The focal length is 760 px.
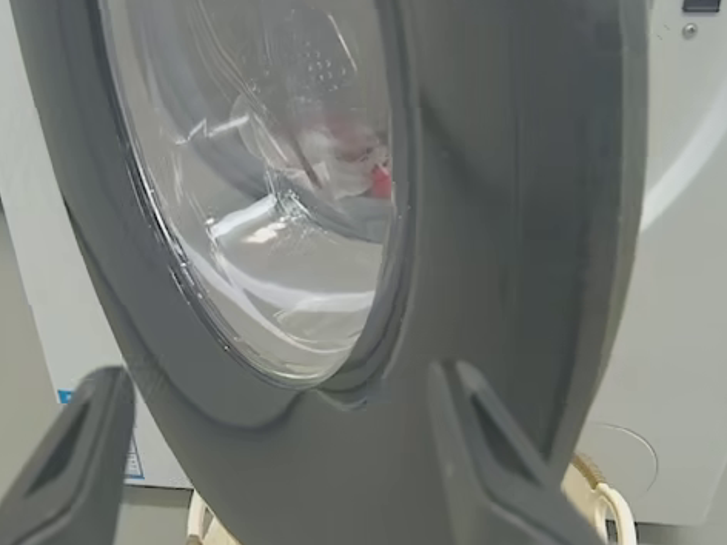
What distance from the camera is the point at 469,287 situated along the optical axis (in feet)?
0.55

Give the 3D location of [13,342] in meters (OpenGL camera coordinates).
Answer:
(-0.468, -0.096, -0.960)

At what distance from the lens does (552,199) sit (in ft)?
0.49

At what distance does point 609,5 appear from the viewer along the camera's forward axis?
136 millimetres

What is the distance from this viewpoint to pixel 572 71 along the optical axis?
13.9 centimetres

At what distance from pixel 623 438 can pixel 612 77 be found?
0.55 meters

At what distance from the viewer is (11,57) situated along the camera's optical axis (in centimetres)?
50.3

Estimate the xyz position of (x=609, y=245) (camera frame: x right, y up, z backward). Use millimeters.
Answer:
(47, 5, -153)

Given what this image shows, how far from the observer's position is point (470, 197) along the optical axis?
15.9 centimetres

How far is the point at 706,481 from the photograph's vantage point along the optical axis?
0.65 meters

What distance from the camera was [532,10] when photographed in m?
0.14

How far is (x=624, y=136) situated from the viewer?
146mm

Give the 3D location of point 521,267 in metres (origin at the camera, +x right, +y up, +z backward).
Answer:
(0.031, 0.001, -0.156)
